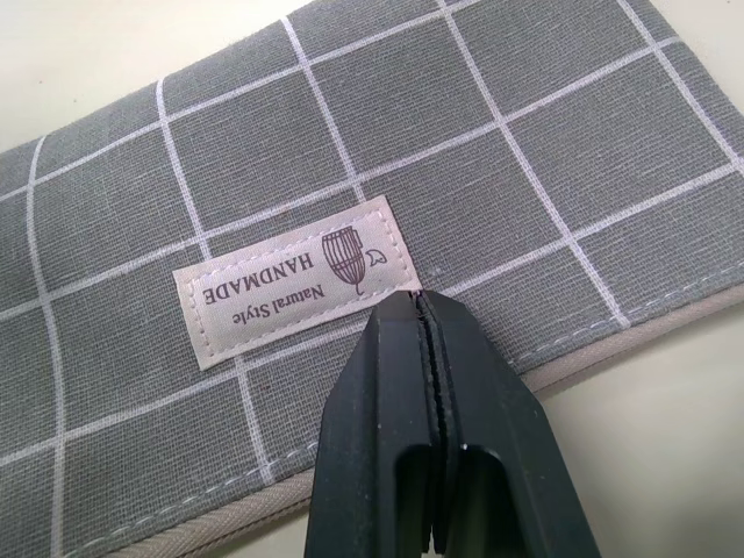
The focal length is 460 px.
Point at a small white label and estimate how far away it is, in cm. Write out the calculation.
Pixel: (321, 272)
Edges: (186, 321), (403, 240)
Size in the image = √((403 − 186)² + (321 − 240)²) = 232 px
Actual size ≈ 5.4 cm
Depth = focal length × actual size ÷ size in the image = 460 × 5.4 ÷ 232 = 10.7 cm
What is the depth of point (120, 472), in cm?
9.5
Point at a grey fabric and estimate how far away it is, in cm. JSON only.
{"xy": [551, 151], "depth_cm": 10.6}
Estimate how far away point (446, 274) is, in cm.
10.3
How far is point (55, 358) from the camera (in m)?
0.109
